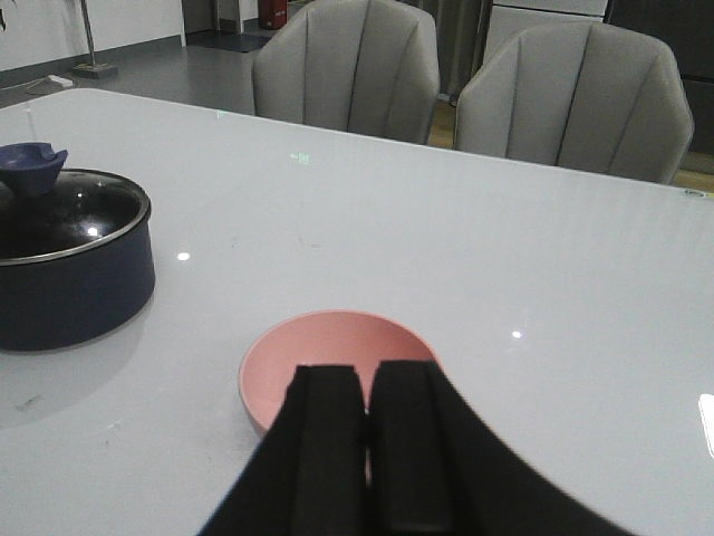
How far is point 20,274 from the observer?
15.92 inches

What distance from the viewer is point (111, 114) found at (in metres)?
0.977

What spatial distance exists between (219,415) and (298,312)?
138 mm

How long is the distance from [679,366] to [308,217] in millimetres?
420

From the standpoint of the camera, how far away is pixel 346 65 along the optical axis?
4.518 ft

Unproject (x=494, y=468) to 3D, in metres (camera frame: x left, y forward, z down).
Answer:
(-0.020, 0.079, 0.030)

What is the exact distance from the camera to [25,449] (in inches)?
14.47

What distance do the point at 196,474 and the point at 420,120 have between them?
1.038m

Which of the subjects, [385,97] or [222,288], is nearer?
[222,288]

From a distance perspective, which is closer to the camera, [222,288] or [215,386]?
[215,386]

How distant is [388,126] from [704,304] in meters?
0.905

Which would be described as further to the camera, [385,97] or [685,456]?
[385,97]

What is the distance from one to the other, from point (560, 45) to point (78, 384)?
116.5 cm

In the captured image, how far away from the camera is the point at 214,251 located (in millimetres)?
597

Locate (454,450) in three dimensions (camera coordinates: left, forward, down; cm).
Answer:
(-1.5, 8.3, 2.9)

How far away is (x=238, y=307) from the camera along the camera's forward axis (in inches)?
20.22

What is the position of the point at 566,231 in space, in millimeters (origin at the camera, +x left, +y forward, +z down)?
(-266, 690, -29)

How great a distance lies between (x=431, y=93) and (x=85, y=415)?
103.6cm

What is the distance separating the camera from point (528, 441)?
0.397 m

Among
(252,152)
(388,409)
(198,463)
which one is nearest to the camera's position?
(388,409)

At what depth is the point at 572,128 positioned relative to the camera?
1.231 m

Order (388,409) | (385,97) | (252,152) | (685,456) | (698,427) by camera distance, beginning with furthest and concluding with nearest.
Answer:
(385,97)
(252,152)
(698,427)
(685,456)
(388,409)

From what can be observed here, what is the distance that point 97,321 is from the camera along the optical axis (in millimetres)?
453
